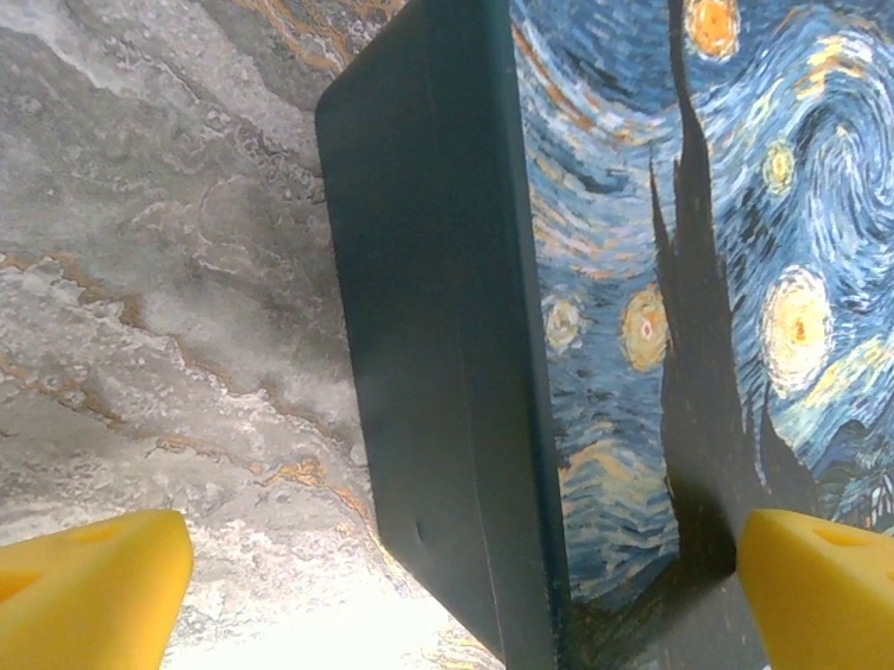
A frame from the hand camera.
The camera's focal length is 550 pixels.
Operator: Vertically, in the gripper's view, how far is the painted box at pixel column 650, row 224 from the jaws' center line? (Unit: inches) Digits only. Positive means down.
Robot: -2.1
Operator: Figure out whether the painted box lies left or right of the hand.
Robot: right
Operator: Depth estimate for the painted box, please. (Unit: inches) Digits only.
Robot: 3.0
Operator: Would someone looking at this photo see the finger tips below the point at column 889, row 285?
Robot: yes
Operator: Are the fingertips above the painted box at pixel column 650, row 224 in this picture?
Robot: no
